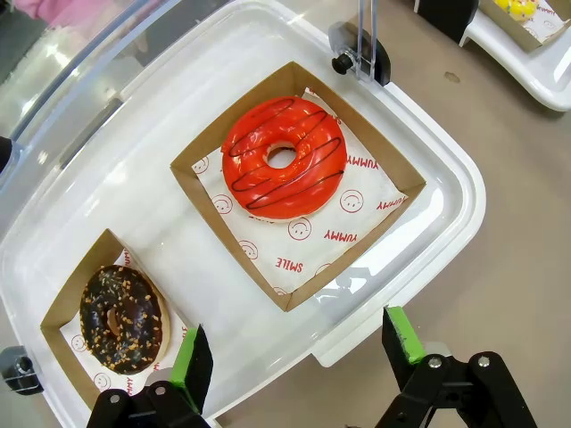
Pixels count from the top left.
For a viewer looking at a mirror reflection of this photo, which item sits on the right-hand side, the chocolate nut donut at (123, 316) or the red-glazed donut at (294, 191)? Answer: the chocolate nut donut
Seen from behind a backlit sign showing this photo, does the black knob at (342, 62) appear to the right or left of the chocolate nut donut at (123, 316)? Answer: left
